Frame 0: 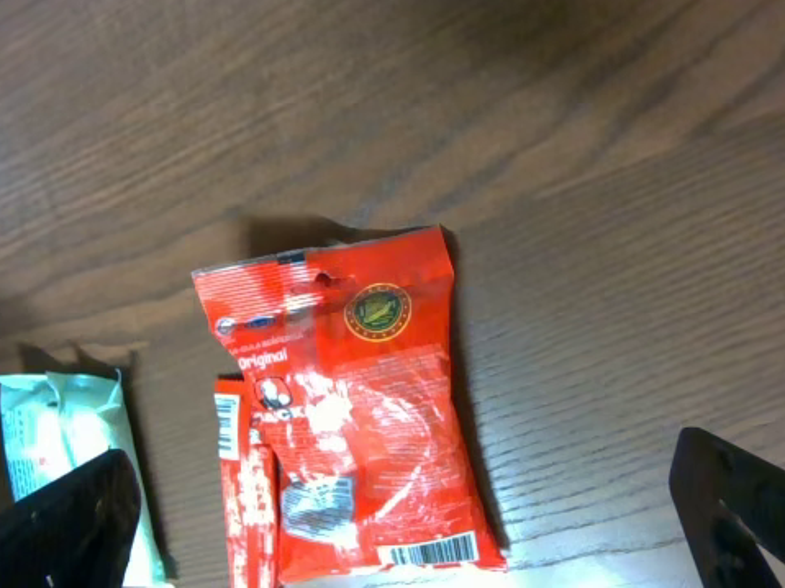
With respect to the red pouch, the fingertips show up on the right side of the frame.
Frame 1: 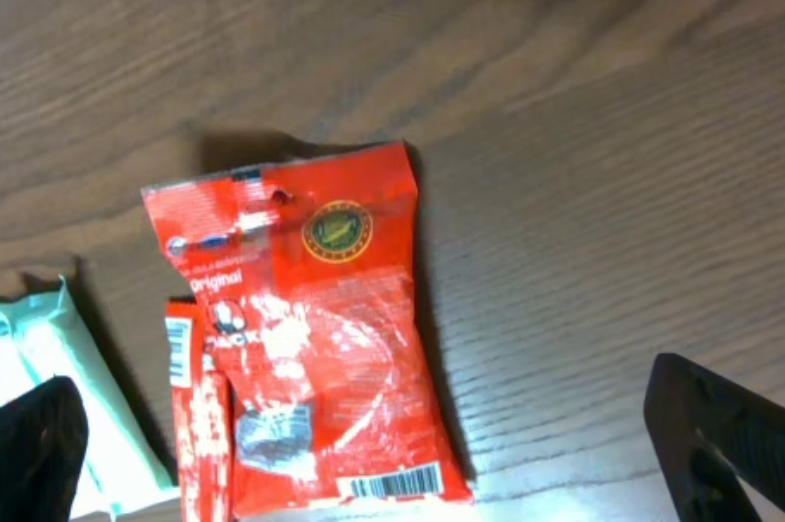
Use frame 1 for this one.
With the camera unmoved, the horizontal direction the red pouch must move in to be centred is right.
